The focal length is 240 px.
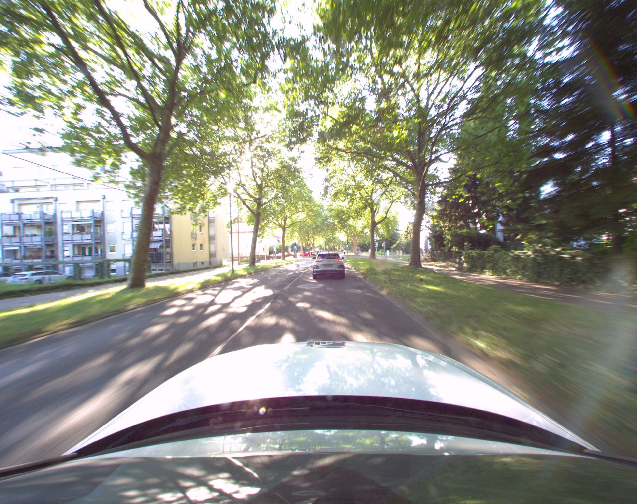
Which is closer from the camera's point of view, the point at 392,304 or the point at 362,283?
the point at 392,304

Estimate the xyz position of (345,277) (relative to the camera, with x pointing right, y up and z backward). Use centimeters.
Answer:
(131, -154, -1358)

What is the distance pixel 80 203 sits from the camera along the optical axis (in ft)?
99.8

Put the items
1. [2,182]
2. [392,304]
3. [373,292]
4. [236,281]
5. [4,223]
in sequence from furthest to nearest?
[2,182] > [4,223] > [236,281] > [373,292] > [392,304]

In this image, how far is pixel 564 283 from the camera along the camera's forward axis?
1110 cm

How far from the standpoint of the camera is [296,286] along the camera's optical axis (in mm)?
10579

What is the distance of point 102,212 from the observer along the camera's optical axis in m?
29.9

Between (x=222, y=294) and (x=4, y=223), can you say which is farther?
(x=4, y=223)

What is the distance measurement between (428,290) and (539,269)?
9029mm

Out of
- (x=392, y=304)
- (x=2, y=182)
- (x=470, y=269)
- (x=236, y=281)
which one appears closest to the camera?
(x=392, y=304)

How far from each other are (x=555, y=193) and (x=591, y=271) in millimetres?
3830

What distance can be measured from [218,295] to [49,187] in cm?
4131

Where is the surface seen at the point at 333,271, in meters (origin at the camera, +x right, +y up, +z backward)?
(0.55, -1.11, -12.85)

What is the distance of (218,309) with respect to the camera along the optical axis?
21.6 ft

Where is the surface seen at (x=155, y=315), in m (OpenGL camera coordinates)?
(-4.28, -1.63, -6.09)

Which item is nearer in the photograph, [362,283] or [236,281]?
[362,283]

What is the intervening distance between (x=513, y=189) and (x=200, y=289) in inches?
610

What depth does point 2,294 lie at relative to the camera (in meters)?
10.6

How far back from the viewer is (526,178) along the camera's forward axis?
377 inches

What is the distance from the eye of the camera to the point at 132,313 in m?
6.23

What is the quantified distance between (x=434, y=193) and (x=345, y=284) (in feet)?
34.6

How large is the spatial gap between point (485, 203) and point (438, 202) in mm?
5719

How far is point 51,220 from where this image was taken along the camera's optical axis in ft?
98.1
